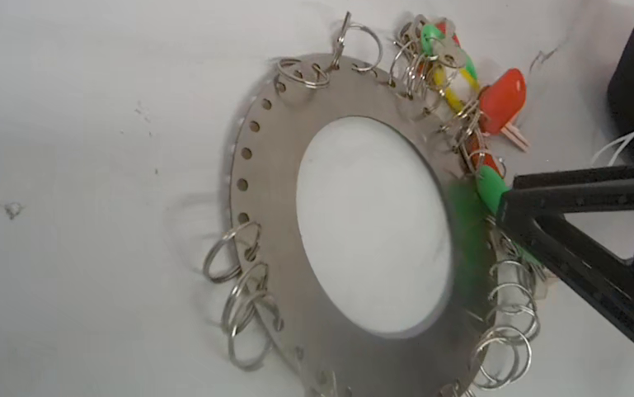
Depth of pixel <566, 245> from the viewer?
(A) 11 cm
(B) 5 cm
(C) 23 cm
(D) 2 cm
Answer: C
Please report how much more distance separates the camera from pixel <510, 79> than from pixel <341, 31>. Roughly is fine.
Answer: 4 cm.
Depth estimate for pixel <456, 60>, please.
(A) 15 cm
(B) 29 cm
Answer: B
